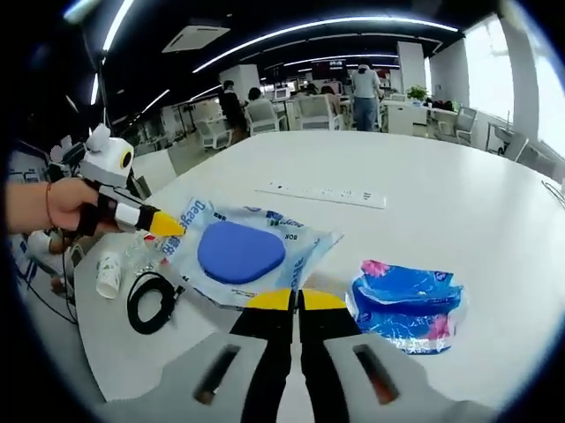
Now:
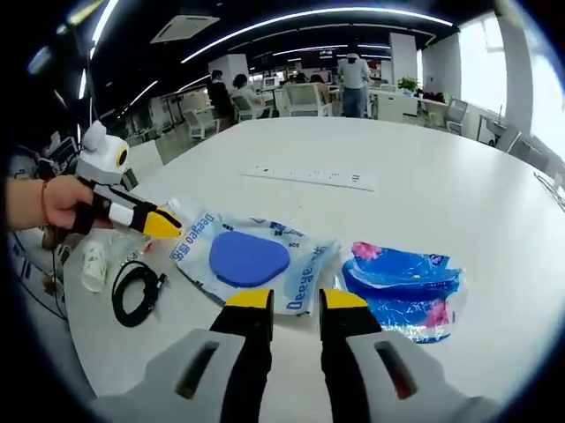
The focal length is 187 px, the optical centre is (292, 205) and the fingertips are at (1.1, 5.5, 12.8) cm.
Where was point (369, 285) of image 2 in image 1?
[376, 302]
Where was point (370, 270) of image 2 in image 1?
[378, 288]
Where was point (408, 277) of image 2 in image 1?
[413, 293]
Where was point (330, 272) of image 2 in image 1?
[341, 290]
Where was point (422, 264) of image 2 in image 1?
[427, 281]
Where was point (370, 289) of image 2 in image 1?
[377, 305]
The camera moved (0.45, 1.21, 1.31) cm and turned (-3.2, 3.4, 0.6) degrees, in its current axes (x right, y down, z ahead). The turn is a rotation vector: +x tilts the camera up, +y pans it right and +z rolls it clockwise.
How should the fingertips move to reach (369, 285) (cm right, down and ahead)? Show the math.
In image 1: (376, 302)
Lens distortion: too large to triangulate
Estimated depth ≈ 14.9 cm
Right of the camera ≈ 7.1 cm
Down from the camera ≈ 7.4 cm
Offset = (right, down, depth) − fingertips = (7.1, 7.4, 14.9) − (1.1, 5.5, 12.8) = (6.0, 1.9, 2.1) cm
Is that point where the fingertips would close? no
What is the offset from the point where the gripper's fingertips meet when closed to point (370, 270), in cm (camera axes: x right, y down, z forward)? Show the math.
In image 1: (378, 288)
Lens distortion: too large to triangulate
Estimated depth ≈ 18.1 cm
Right of the camera ≈ 8.5 cm
Down from the camera ≈ 7.2 cm
Offset = (right, down, depth) − fingertips = (8.5, 7.2, 18.1) − (1.1, 5.5, 12.8) = (7.4, 1.7, 5.3) cm
Is that point where the fingertips would close? no
